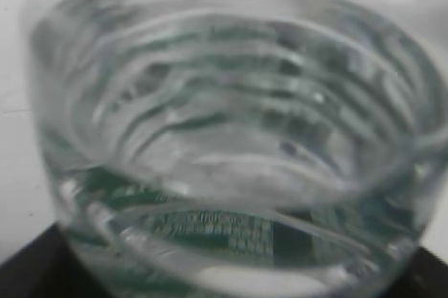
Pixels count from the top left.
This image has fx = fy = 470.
> Quick check: fingertips to the bottle located at (253, 147), along the approach axis, how far? I need it in cm. No need to be exact. Return JSON.
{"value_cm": 7}
> left or right of the jaws: the bottle located at (253, 147)
Return JSON.
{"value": "right"}
